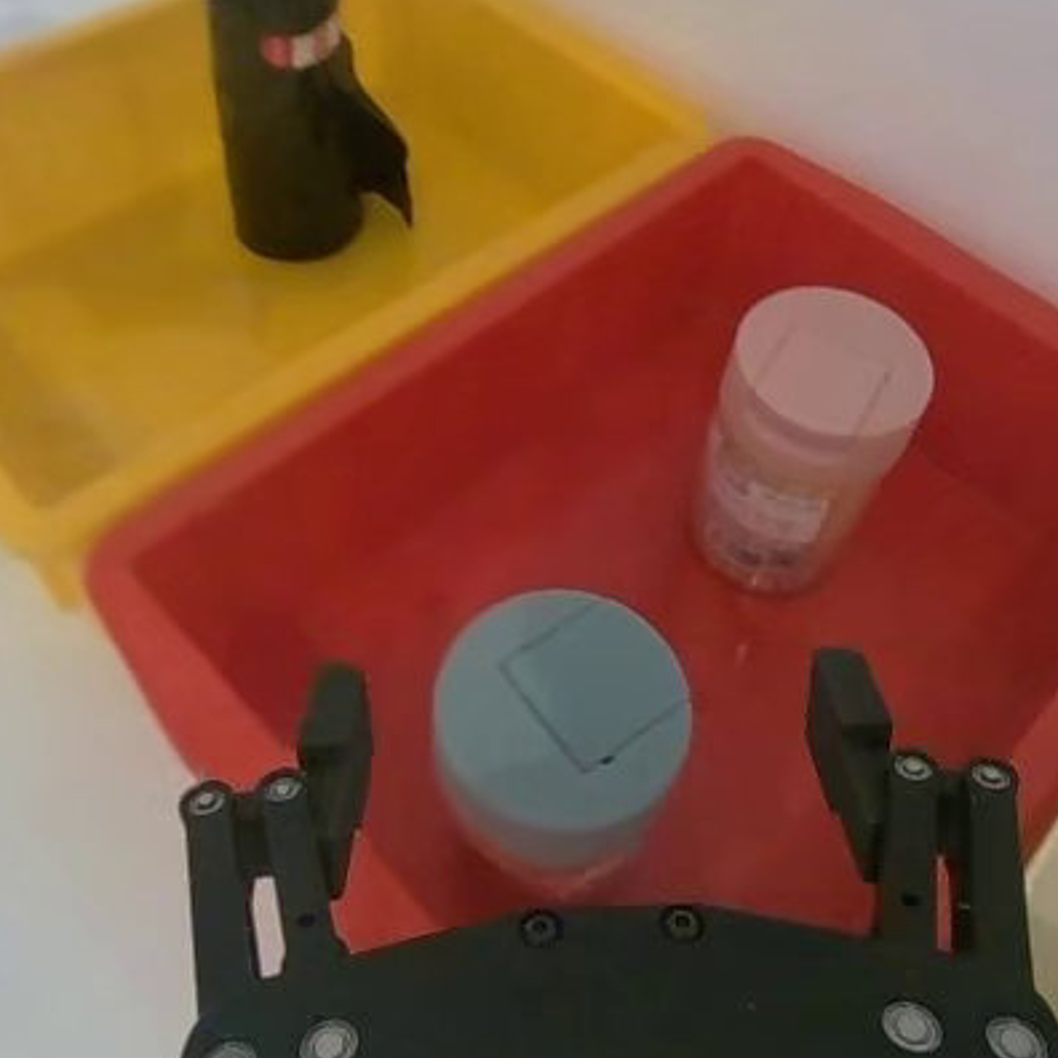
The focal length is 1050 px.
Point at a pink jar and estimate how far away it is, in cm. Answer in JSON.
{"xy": [810, 444], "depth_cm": 25.0}
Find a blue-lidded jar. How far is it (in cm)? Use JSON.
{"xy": [562, 728], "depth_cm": 19.4}
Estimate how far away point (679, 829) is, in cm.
27.0
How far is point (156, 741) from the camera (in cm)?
27.4
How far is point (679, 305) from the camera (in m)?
0.35
